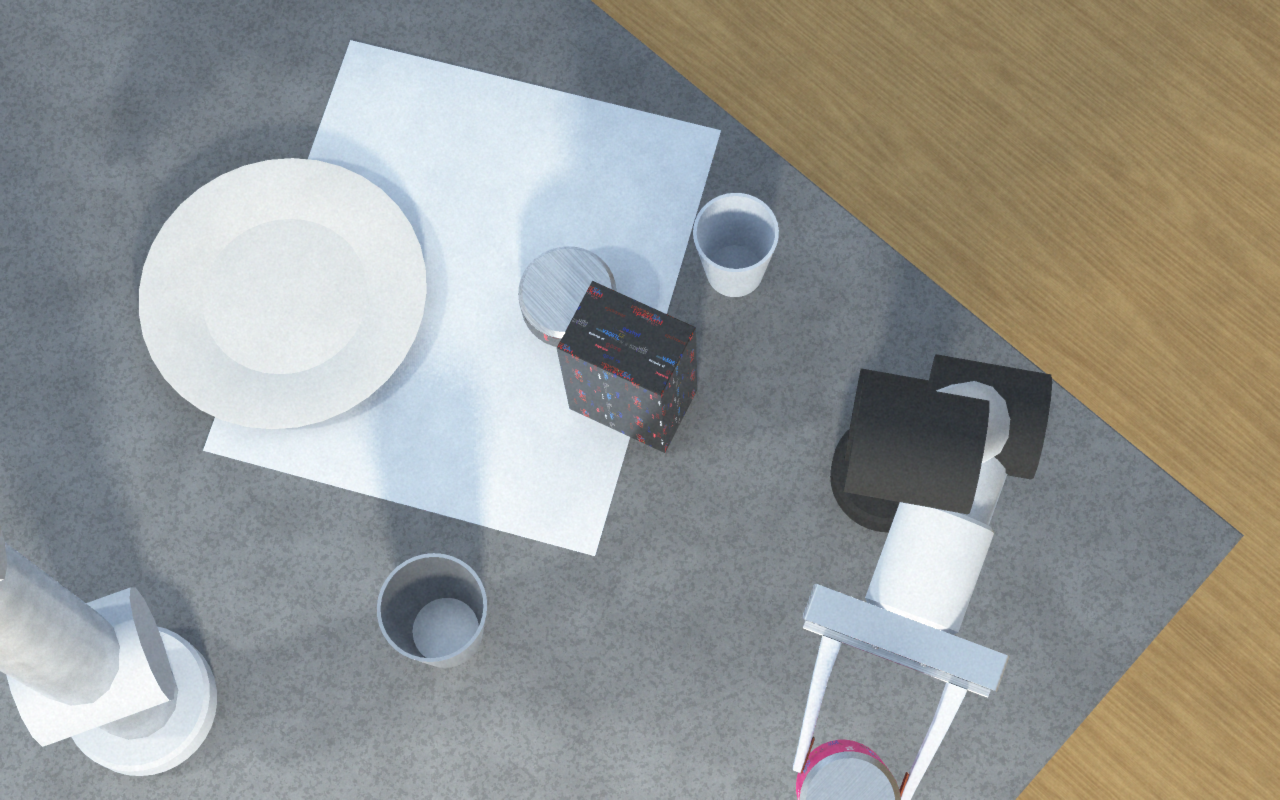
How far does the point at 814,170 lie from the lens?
2892 mm

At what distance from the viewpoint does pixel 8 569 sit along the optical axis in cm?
130.1

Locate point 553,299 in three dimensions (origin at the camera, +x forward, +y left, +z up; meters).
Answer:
(1.807, 0.075, 0.087)

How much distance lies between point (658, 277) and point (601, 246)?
59 mm

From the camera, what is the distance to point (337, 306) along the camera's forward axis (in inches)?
72.64

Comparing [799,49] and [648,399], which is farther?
[799,49]

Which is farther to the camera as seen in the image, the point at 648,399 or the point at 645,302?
the point at 645,302

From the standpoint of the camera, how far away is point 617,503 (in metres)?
1.787

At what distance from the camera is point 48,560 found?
70.40 inches

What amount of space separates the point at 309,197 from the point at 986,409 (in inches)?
30.97

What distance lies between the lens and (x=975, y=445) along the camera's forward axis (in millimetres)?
1288

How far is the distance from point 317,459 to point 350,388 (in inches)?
2.65

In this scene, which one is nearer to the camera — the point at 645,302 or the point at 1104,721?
the point at 645,302

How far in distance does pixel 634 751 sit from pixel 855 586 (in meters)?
0.230

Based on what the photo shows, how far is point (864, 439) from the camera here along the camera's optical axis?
4.243 feet

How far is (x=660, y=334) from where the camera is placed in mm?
1661

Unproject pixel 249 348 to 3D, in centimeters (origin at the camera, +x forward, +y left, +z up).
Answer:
(183.6, 34.2, 4.5)
